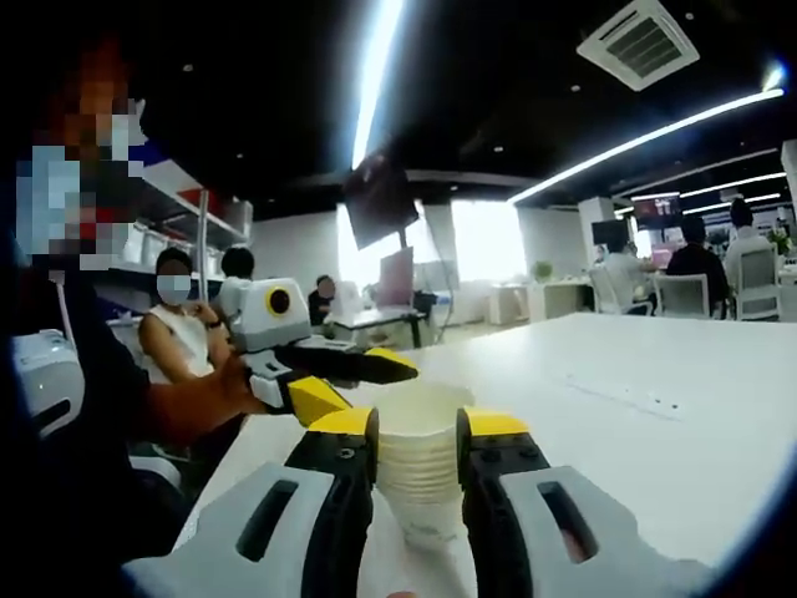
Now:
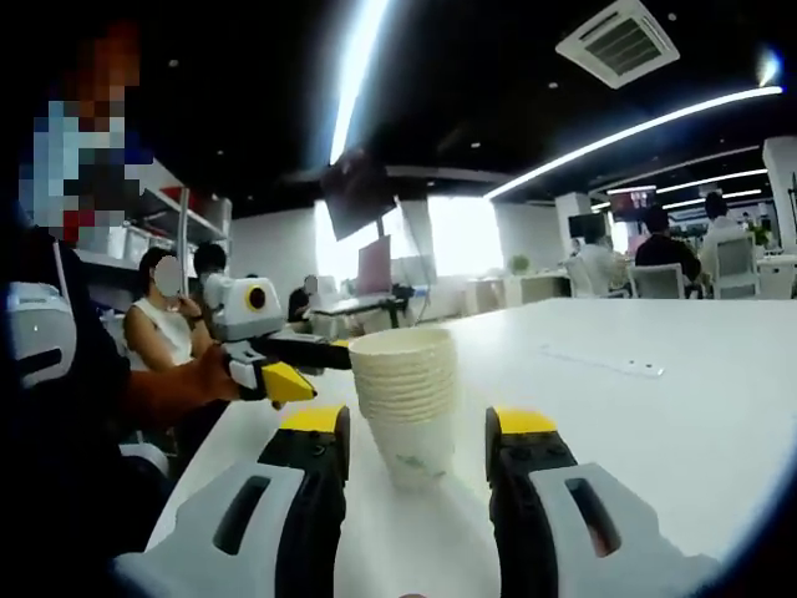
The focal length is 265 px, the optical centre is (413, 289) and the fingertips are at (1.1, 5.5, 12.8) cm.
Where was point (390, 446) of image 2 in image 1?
[406, 513]
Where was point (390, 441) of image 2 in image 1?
[404, 512]
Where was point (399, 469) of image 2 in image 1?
[413, 534]
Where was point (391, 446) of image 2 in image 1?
[407, 514]
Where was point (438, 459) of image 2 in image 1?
[450, 525]
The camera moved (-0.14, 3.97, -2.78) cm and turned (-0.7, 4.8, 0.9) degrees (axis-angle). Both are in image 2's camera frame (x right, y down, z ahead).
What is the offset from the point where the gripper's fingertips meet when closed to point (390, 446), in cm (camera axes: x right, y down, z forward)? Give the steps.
Same point in image 1: (406, 513)
Lens distortion: too large to triangulate
Depth by eye ≈ 15.7 cm
Right of the camera ≈ -1.6 cm
Down from the camera ≈ 10.7 cm
From the fingertips = (right, down, depth) − fingertips = (-1.6, 10.7, 15.7) − (1.1, 5.5, 12.8) = (-2.7, 5.2, 2.9) cm
Is that point where the fingertips would close? no
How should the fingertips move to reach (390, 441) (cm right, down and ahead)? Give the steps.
Same point in image 1: (404, 512)
Lens distortion: too large to triangulate
Depth by eye ≈ 15.6 cm
Right of the camera ≈ -1.6 cm
Down from the camera ≈ 10.2 cm
From the fingertips = (right, down, depth) − fingertips = (-1.6, 10.2, 15.6) − (1.1, 5.5, 12.8) = (-2.7, 4.7, 2.8) cm
Is that point where the fingertips would close? no
